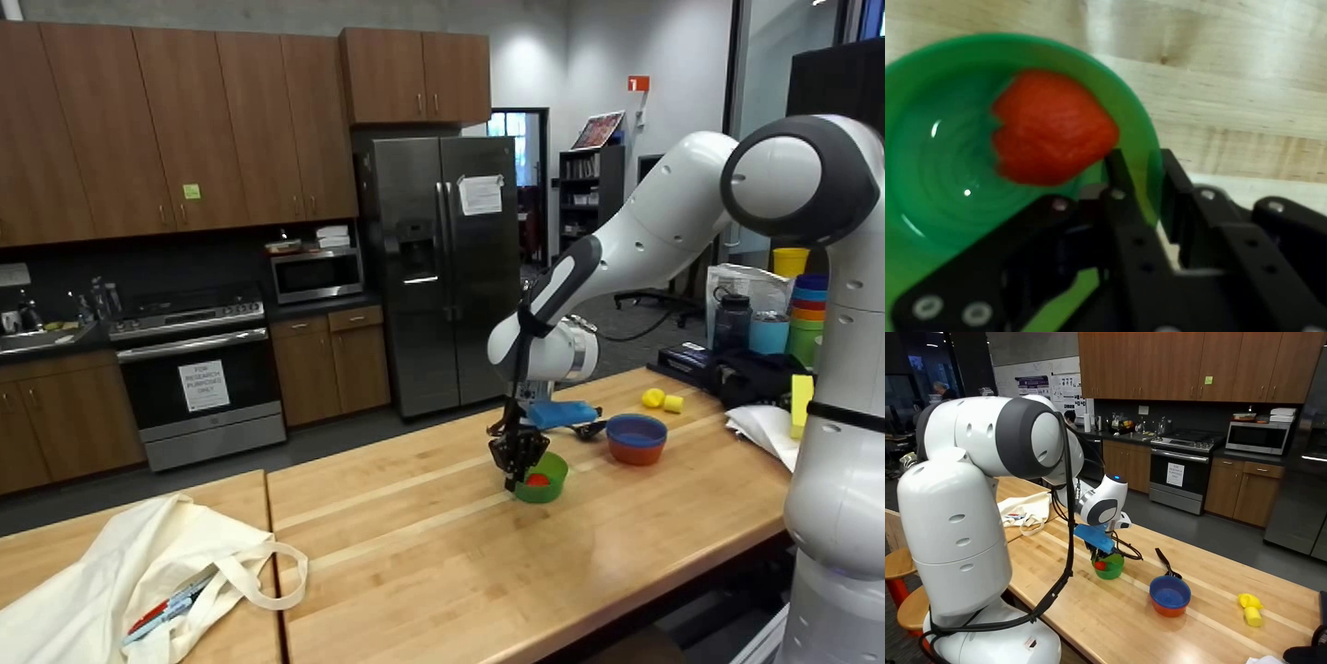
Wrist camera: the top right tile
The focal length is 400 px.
The red strawberry at column 1052, row 127 is approximately 4.4 cm in width.
The picture puts the red strawberry at column 1052, row 127 at a depth of 14.1 cm.
